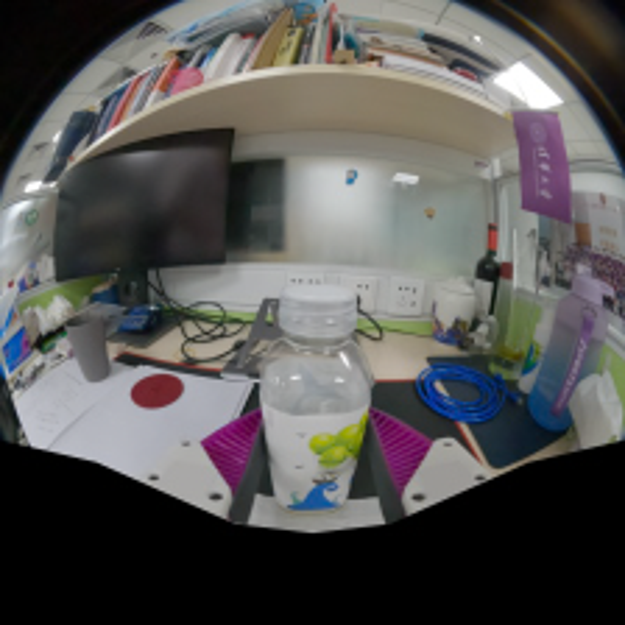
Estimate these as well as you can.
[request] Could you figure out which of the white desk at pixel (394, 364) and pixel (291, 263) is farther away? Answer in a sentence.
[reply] It would be pixel (291, 263).
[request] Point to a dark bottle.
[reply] (495, 269)
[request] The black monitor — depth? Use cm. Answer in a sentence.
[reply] That's 40.0cm.
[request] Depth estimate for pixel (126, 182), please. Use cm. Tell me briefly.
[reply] Roughly 36.4cm.
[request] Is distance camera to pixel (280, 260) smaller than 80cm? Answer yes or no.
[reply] Yes
